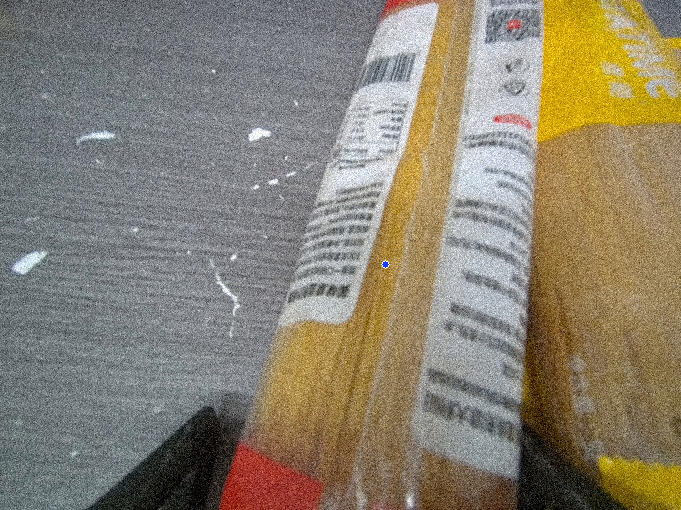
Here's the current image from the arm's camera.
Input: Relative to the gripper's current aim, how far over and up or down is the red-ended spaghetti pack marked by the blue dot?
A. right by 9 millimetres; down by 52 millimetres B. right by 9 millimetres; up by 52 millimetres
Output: B. right by 9 millimetres; up by 52 millimetres
